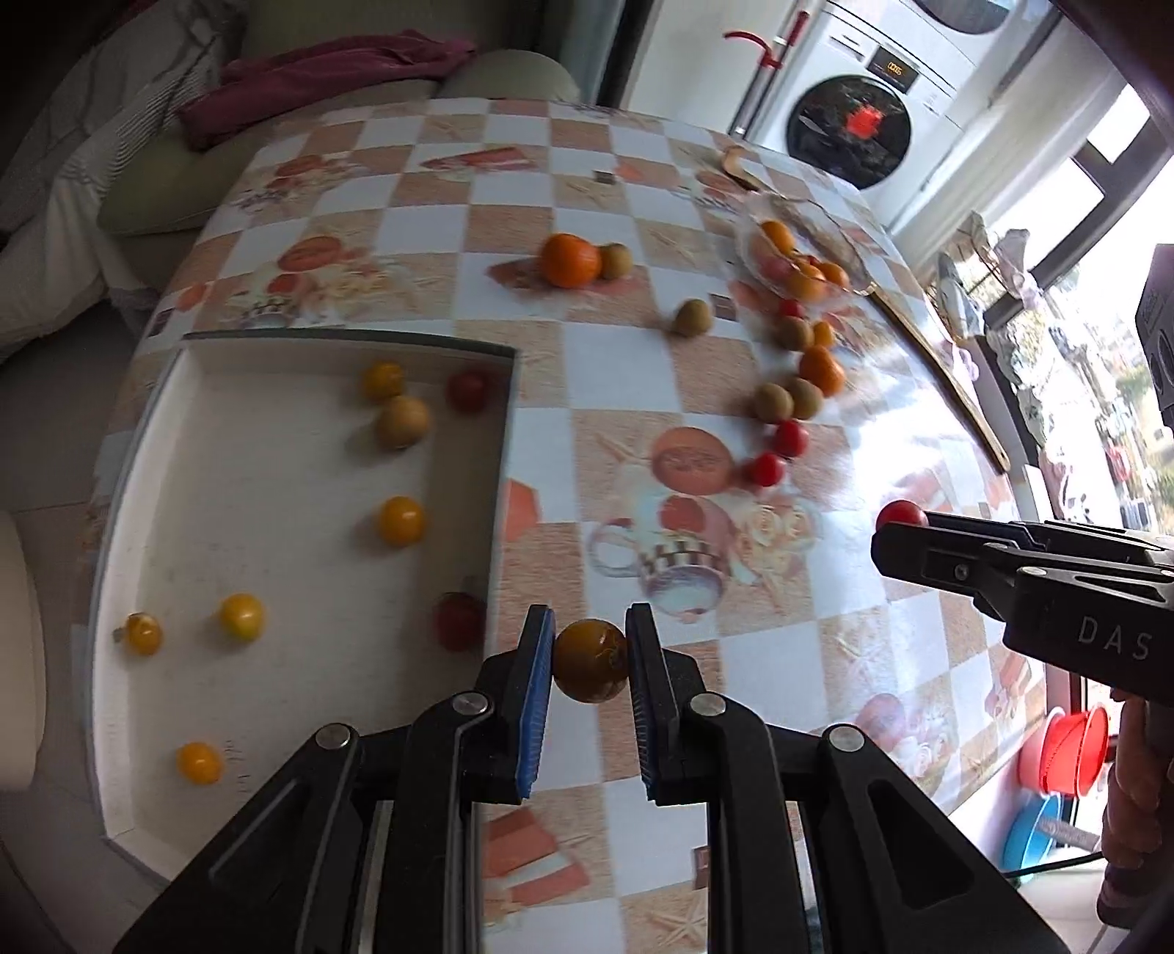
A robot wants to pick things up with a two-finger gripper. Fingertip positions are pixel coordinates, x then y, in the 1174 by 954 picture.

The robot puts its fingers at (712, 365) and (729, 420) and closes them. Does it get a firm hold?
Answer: No

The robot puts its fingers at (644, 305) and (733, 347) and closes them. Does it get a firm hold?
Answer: Yes

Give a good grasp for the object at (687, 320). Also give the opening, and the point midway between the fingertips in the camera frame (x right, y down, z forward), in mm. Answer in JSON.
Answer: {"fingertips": [[659, 308], [720, 344]], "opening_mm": 45, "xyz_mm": [64, -113, 273]}

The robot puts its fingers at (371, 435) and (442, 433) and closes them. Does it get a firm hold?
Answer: Yes

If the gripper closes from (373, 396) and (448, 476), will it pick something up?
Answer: No

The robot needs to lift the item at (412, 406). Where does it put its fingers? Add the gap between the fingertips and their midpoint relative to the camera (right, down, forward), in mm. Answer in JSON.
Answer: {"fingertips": [[360, 451], [450, 419]], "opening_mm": 48, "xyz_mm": [-91, -32, 207]}

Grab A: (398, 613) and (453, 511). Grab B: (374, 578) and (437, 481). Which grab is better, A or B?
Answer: B

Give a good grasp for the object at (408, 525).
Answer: [[364, 550], [445, 505]]

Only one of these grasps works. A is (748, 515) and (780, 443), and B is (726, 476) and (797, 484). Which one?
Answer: B

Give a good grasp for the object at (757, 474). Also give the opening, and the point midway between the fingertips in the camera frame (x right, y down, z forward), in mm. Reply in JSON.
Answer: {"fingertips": [[742, 445], [782, 502]], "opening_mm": 40, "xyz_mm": [98, -15, 247]}

